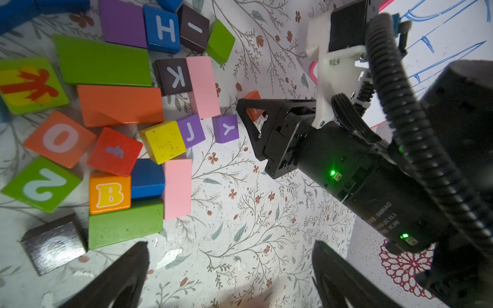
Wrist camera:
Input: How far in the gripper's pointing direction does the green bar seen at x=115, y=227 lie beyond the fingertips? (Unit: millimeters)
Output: Something like 45mm.
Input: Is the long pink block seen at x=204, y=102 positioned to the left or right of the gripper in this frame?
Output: My answer: left.
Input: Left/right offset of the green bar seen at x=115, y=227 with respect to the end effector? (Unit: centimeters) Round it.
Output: It's 10cm to the left.
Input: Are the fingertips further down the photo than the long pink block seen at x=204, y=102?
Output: Yes.
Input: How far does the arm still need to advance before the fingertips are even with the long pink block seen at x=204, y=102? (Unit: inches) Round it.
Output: Something like 5in.
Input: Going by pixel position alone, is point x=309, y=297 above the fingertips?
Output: No.
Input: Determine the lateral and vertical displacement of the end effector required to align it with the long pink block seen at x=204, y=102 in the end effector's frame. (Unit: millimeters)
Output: Move 33mm to the left and 49mm up.
